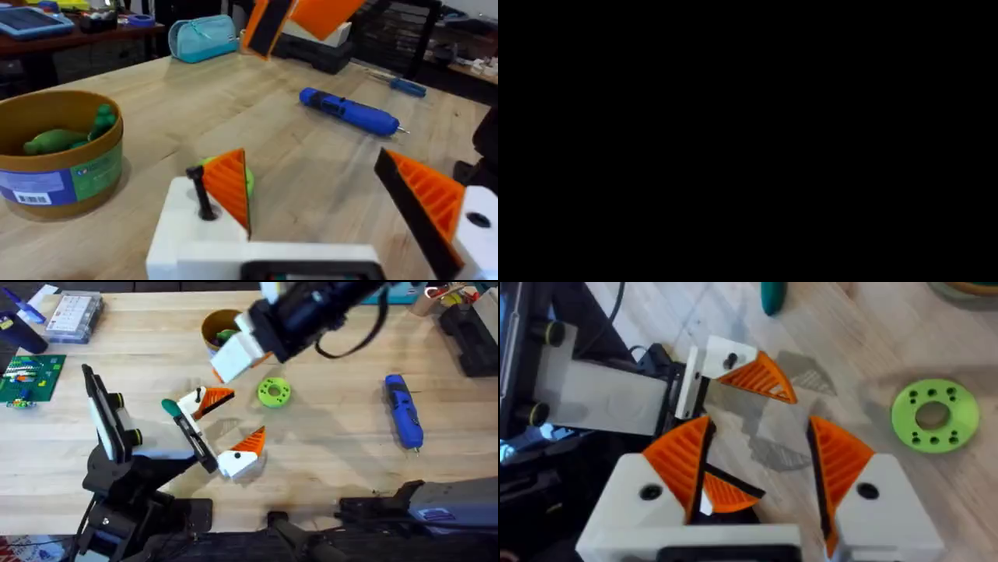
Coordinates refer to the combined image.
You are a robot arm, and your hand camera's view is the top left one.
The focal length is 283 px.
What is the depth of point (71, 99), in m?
0.363
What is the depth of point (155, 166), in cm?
40.8
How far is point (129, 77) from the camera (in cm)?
63.6
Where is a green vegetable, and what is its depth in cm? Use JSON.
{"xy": [66, 139], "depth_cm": 34.2}
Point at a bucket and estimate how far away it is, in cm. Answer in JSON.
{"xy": [59, 168], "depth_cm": 27.1}
